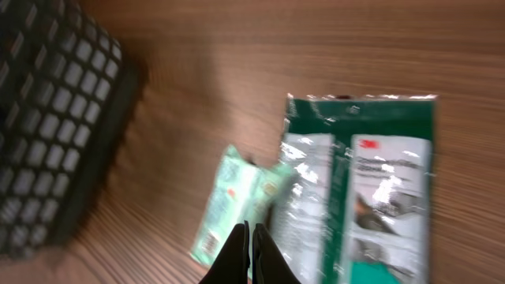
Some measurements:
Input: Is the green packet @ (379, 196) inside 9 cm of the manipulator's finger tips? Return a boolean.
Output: false
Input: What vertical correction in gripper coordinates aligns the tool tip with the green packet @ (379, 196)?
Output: down: 6.7 cm
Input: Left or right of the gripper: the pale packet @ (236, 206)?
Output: left
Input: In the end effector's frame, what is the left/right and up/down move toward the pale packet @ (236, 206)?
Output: left: 1.4 cm, down: 8.8 cm
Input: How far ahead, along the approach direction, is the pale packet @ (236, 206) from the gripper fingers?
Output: 12.7 cm
